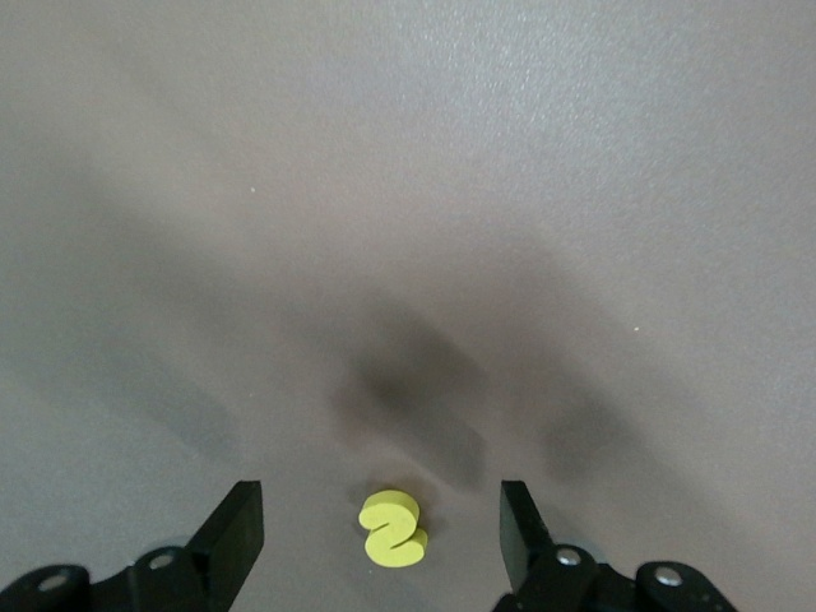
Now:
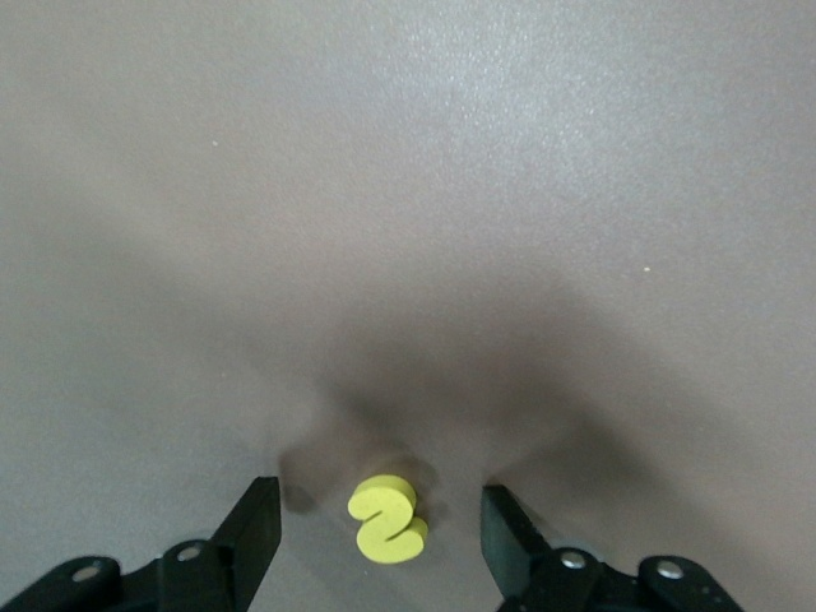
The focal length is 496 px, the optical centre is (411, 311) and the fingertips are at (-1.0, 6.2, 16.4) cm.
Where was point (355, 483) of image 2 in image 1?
[365, 496]
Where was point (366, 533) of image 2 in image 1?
[374, 541]
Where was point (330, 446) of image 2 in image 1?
[342, 454]
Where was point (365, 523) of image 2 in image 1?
[373, 532]
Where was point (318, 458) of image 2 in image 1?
[330, 466]
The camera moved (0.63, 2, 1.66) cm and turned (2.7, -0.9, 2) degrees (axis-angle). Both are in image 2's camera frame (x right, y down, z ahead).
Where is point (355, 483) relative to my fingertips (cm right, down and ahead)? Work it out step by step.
Same point in image 1: (365, 496)
Lens distortion: small
With the camera's turn undone = (365, 496) rotated by (-2.7, 0.9, -2) degrees = (379, 524)
Disparity in y = 524 - 483 = 41 px
Pixels from centre = 524 - 311 = 213 px
Depth = (focal length × move down - pixels from centre × move ahead) / disparity = (496 × 2 - 213 × 1.66) / 41 = (992 - 353.58) / 41 = 638.42 / 41 = 15.6 cm
Right of the camera = (x - centre x) × depth / focal length = (355 - 411) × 15.6 / 496 = -1.8 cm
Down from the camera = (y - centre y) × depth / focal length = (483 - 311) × 15.6 / 496 = 5.4 cm
From the fingertips = (right, down, depth) - fingertips = (-1.8, 5.4, 15.6) - (-1.0, 6.2, 16.4) = (-0.8, -0.8, -0.8) cm
Would closing now pinch that exact spot? yes
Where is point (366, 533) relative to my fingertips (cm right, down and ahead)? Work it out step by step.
Same point in image 1: (374, 541)
Lens distortion: small
With the camera's turn undone = (374, 541) rotated by (-2.7, 0.9, -2) degrees = (390, 571)
Disparity in y = 571 - 533 = 38 px
Pixels from centre = 571 - 311 = 260 px
Depth = (focal length × move down - pixels from centre × move ahead) / disparity = (496 × 2 - 260 × 1.66) / 38 = (992 - 431.6) / 38 = 560.4 / 38 = 14.7 cm
Right of the camera = (x - centre x) × depth / focal length = (366 - 411) × 14.7 / 496 = -1.3 cm
Down from the camera = (y - centre y) × depth / focal length = (533 - 311) × 14.7 / 496 = 6.6 cm
From the fingertips = (right, down, depth) - fingertips = (-1.3, 6.6, 14.7) - (-1.0, 6.2, 16.4) = (-0.3, 0.4, -1.7) cm
Would closing now pinch that exact spot? yes
